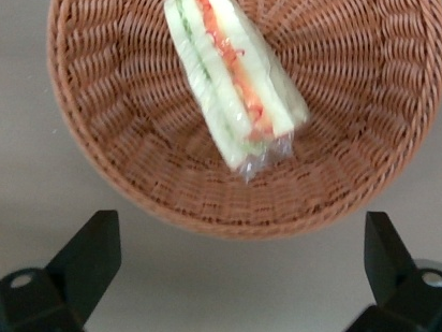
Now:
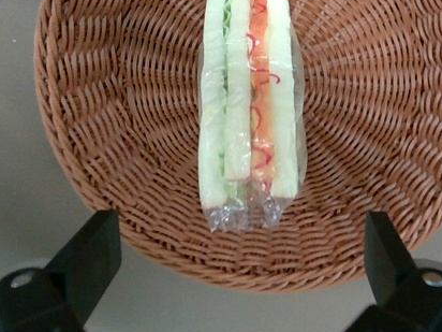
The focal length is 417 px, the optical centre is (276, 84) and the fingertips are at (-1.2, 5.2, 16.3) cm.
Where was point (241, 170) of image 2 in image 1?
[243, 128]
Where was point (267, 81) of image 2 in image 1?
[235, 57]
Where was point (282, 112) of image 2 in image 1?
[255, 73]
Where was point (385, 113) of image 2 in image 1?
[356, 68]
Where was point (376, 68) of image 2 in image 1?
[340, 29]
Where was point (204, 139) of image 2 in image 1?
[210, 121]
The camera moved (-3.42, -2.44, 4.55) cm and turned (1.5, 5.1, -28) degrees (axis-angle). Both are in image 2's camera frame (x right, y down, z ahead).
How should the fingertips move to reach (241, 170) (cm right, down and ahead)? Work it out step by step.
In image 1: (243, 128)
Lens distortion: small
Without the rotation = (243, 128) rotated by (-1.5, -5.1, 28) degrees = (187, 109)
Parallax in y = 109 - 170 = -61 px
Pixels from centre = 109 - 84 = 25 px
Depth = (focal length * move down - pixels from centre * move ahead) / parallax = (417 * (-2.44) - 25 * 4.55) / (-61) = (-1017.48 - 113.75) / (-61) = -1131.23 / (-61) = 18.5 cm
Right of the camera = (x - centre x) * depth / focal length = (241 - 276) * 18.5 / 417 = -1.6 cm
Down from the camera = (y - centre y) * depth / focal length = (170 - 84) * 18.5 / 417 = 3.8 cm
Offset = (right, down, depth) - fingertips = (-1.6, 3.8, 18.5) - (-1.2, 5.2, 16.3) = (-0.4, -1.4, 2.2) cm
Would the fingertips close on that exact spot? no
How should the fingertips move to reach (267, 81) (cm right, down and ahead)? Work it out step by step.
In image 1: (235, 57)
Lens distortion: small
Without the rotation = (235, 57) rotated by (-1.5, -5.1, 28) degrees = (214, 42)
Parallax in x = 214 - 267 = -53 px
Pixels from centre = 214 - 276 = -62 px
Depth = (focal length * move right - pixels from centre * move ahead) / parallax = (417 * (-3.42) - (-62) * 4.55) / (-53) = (-1426.14 - (-282.1)) / (-53) = -1144.04 / (-53) = 21.6 cm
Right of the camera = (x - centre x) * depth / focal length = (267 - 276) * 21.6 / 417 = -0.5 cm
Down from the camera = (y - centre y) * depth / focal length = (81 - 84) * 21.6 / 417 = -0.2 cm
Offset = (right, down, depth) - fingertips = (-0.5, -0.2, 21.6) - (-1.2, 5.2, 16.3) = (0.7, -5.4, 5.3) cm
Would the fingertips close on that exact spot? no
